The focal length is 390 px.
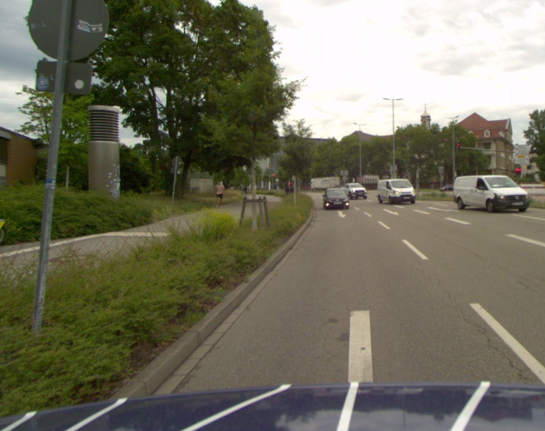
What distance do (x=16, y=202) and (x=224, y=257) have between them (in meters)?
8.11

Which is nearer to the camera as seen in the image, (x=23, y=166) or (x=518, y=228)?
(x=518, y=228)

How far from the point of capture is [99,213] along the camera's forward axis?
13578 millimetres

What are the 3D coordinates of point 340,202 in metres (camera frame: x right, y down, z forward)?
(4.71, -0.84, 25.40)

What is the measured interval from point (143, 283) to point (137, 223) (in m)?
10.8

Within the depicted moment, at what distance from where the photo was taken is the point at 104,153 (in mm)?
14978

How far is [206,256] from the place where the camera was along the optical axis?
6.94 m

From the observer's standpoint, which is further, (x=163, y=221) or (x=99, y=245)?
(x=163, y=221)

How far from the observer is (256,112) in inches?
407

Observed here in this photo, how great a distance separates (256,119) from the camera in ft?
31.9

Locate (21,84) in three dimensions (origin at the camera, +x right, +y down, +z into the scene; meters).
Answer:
(-1.72, -0.94, 3.16)

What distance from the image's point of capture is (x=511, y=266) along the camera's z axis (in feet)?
22.1

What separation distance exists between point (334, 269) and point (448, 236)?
5.47m

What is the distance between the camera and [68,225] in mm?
12403

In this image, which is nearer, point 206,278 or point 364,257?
point 206,278

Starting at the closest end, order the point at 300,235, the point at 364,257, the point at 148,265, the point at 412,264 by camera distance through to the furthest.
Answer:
the point at 148,265
the point at 412,264
the point at 364,257
the point at 300,235

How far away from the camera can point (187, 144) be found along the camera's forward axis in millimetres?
29739

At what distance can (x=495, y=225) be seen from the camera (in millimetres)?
12999

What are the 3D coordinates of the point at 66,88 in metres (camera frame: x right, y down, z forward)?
(-1.40, -0.90, 3.05)

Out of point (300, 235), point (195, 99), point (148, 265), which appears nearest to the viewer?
point (148, 265)

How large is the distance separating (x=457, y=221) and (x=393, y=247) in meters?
7.05

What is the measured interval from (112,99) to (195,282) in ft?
112

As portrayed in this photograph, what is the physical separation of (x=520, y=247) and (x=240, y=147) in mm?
7337
